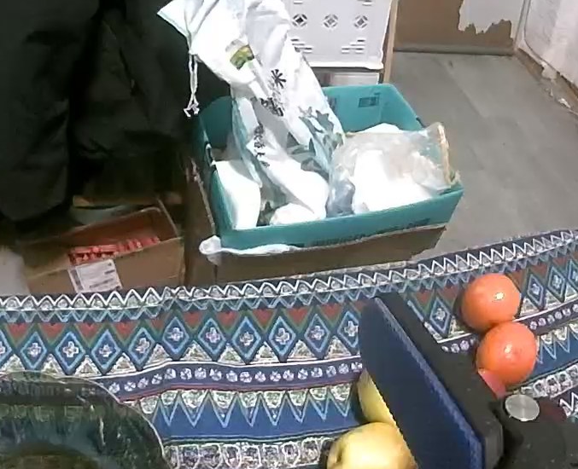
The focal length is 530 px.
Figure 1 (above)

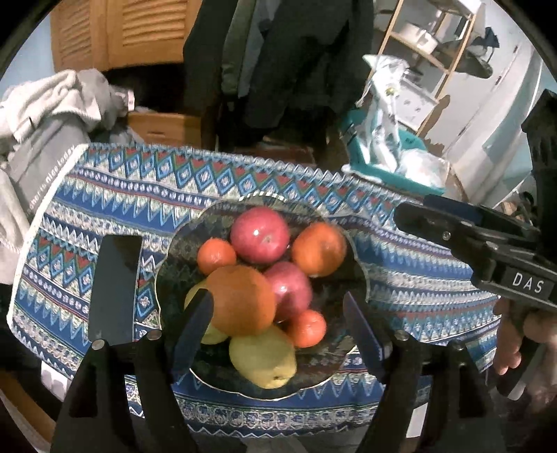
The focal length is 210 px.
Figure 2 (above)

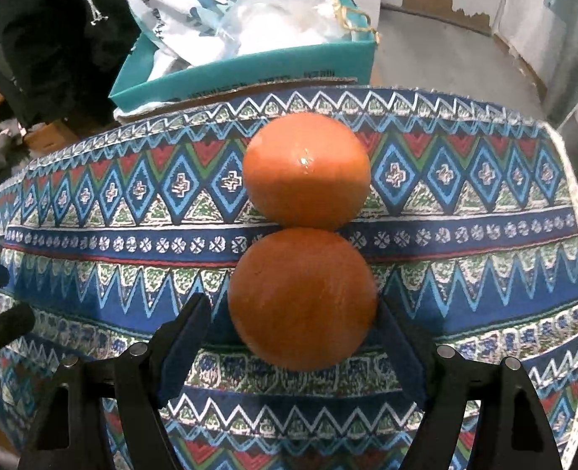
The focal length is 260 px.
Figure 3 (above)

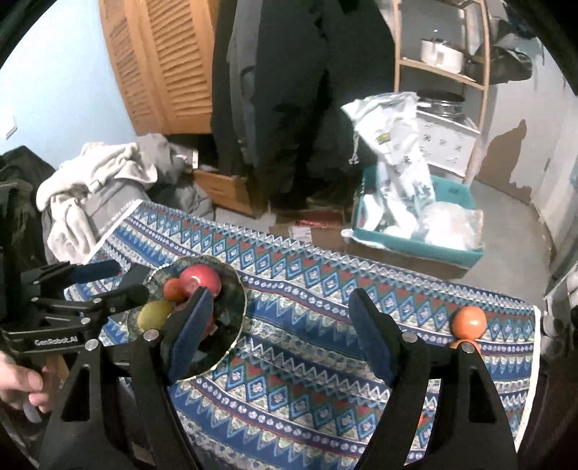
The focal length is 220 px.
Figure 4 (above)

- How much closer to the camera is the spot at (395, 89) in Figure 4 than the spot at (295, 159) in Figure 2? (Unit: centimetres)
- 23.6 cm
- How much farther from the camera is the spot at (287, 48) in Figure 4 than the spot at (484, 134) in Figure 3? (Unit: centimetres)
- 22.8 cm
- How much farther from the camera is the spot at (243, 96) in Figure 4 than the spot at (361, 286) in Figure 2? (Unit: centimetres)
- 25.4 cm
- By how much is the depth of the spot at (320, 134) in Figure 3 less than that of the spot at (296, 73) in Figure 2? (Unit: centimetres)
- 28.6 cm
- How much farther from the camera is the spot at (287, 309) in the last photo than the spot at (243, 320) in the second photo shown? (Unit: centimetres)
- 18.7 cm
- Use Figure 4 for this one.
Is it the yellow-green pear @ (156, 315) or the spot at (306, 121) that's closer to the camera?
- The yellow-green pear @ (156, 315)
